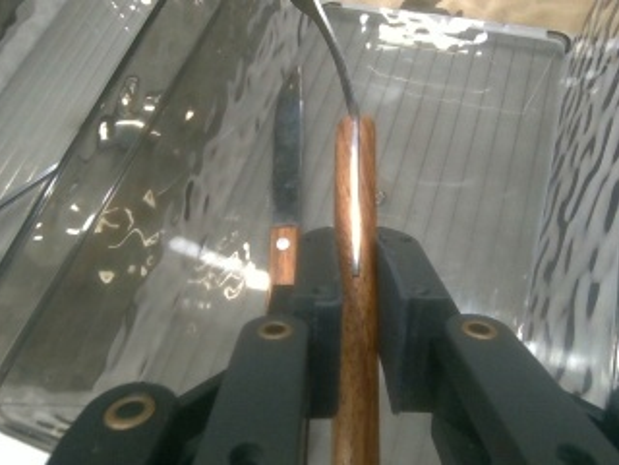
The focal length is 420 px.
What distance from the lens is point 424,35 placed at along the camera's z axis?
24.7 centimetres

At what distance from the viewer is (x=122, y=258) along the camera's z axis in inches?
5.91

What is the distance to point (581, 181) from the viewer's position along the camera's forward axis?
15.6 centimetres

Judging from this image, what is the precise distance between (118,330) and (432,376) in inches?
5.02

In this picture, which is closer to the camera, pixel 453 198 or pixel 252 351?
pixel 252 351

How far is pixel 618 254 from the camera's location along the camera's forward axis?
0.114 m

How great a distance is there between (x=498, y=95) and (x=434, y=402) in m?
0.198

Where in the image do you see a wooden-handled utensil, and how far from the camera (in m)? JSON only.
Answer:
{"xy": [354, 291], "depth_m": 0.089}

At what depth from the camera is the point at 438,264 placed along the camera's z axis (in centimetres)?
19.2

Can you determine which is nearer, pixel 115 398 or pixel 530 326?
pixel 115 398

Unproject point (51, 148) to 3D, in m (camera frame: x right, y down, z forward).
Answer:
(-0.150, -0.049, 0.244)

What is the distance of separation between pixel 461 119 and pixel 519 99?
0.033m

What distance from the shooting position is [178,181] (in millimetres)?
172

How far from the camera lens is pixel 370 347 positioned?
87 mm

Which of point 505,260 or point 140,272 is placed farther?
point 505,260

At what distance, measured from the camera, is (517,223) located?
0.637ft

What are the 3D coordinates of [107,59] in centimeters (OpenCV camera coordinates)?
(-12.9, -11.1, 26.9)
